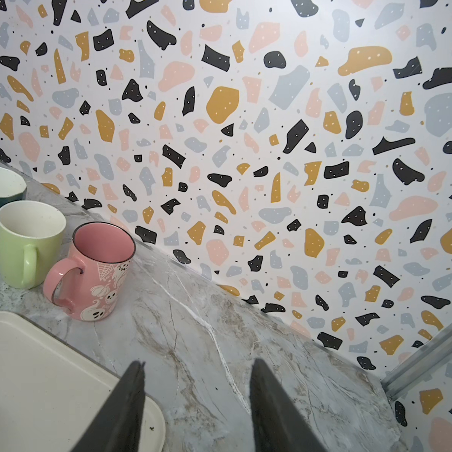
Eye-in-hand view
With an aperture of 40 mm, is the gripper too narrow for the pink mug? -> yes
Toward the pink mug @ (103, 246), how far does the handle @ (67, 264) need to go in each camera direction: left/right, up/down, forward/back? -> 9 mm right, 13 mm up, 91 mm forward
